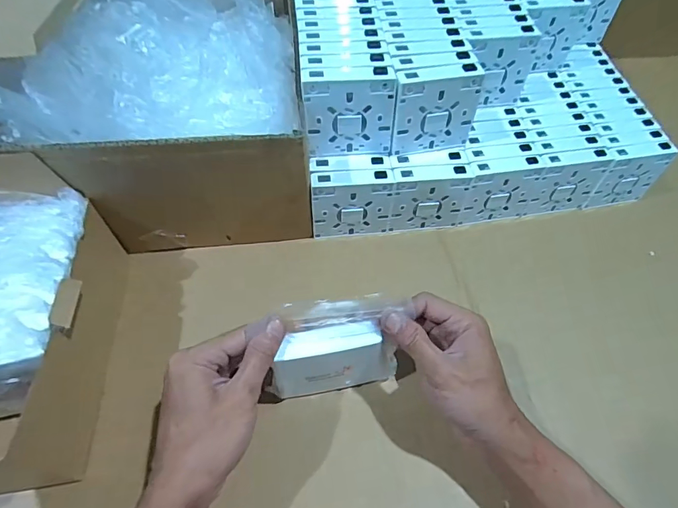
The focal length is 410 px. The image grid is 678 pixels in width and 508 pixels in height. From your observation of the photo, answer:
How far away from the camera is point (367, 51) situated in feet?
1.305

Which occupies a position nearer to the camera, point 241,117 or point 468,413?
point 468,413

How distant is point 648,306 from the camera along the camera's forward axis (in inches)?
17.49

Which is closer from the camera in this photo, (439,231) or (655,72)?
(439,231)

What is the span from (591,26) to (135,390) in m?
0.717

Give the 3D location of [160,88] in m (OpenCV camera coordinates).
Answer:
(-0.183, -0.172, 0.451)

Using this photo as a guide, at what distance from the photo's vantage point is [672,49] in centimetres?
72.8

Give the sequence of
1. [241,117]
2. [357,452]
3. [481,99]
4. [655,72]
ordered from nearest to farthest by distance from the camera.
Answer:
[357,452], [241,117], [481,99], [655,72]

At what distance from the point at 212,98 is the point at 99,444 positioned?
0.334 metres

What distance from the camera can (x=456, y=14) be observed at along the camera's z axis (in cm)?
44.0

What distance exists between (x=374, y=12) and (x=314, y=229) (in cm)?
24.0

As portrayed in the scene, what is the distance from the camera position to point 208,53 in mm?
471

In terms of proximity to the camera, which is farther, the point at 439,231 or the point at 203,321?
the point at 439,231

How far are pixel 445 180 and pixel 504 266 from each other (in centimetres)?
13.0

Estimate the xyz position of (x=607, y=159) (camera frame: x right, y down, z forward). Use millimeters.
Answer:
(309, -109, 450)

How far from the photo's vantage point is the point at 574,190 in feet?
1.590

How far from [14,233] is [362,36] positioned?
1.150 feet

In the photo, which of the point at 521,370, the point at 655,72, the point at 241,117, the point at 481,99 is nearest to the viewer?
the point at 521,370

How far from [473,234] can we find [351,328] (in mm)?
244

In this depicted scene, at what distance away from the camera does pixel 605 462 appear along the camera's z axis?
33.9 cm

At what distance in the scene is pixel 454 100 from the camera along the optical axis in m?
0.400

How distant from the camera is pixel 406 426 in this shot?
365 mm

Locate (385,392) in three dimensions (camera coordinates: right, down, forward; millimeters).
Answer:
(44, 129, 382)
